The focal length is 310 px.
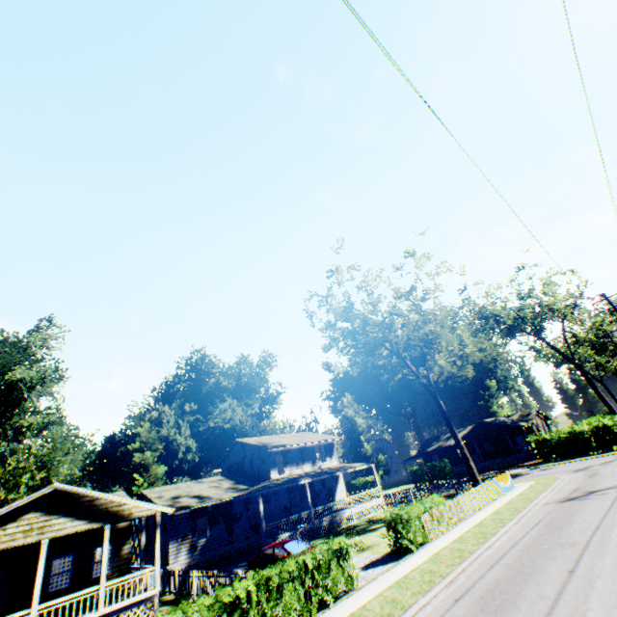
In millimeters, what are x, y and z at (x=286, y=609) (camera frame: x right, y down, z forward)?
(-719, 9987, 10227)

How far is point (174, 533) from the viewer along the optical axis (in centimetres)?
2373

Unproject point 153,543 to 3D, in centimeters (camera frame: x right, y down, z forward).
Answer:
(-1273, 1931, 2538)

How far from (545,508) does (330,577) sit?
13.8 meters

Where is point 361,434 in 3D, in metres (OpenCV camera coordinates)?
(10.60, 25.39, 62.25)

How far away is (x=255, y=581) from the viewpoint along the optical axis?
10328 mm

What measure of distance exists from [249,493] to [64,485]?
13.9 m

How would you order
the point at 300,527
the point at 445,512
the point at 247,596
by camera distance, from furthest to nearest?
the point at 300,527, the point at 445,512, the point at 247,596

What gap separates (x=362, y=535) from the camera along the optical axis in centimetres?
2244

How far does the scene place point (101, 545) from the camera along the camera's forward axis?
19.0 m

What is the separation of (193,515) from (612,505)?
2719 cm

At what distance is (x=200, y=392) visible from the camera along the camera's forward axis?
5228cm

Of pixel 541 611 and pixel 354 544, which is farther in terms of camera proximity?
pixel 354 544

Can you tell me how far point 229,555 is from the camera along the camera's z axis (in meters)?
28.0

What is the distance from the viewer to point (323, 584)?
1152 centimetres

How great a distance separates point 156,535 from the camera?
56.0ft

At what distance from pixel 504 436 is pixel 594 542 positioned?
46544mm

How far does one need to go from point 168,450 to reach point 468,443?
49299 mm

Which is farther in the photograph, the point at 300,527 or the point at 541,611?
the point at 300,527

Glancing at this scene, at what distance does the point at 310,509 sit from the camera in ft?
87.6

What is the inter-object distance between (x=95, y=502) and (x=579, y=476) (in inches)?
1302

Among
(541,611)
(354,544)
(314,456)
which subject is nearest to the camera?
(541,611)

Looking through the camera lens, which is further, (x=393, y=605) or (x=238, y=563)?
(x=238, y=563)
